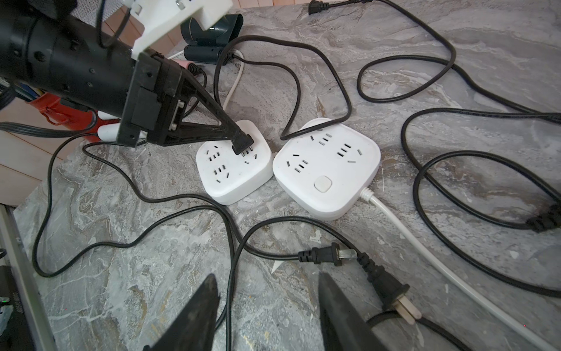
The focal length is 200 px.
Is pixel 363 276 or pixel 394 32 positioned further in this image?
pixel 394 32

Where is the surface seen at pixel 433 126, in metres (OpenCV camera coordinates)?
(0.194, -0.051, 0.230)

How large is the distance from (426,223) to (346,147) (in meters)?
0.101

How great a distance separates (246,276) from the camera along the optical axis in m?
0.215

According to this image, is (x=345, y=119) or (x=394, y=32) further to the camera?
(x=394, y=32)

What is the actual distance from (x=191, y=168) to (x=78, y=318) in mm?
226

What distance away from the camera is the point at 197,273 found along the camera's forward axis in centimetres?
23.3

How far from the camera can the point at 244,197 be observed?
26.2 centimetres

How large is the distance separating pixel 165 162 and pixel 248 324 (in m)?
0.270

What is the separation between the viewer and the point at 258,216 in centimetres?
24.3

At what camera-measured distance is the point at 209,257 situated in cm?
23.7

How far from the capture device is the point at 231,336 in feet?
0.630

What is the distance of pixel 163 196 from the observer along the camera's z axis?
30.8 centimetres

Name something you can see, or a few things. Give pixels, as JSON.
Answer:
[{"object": "black cord", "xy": [233, 273]}]

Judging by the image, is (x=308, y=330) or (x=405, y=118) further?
(x=405, y=118)

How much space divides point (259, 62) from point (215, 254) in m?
0.342

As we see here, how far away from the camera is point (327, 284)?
0.085m

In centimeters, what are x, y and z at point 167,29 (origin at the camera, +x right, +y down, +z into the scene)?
(-7.9, -10.3, 15.2)
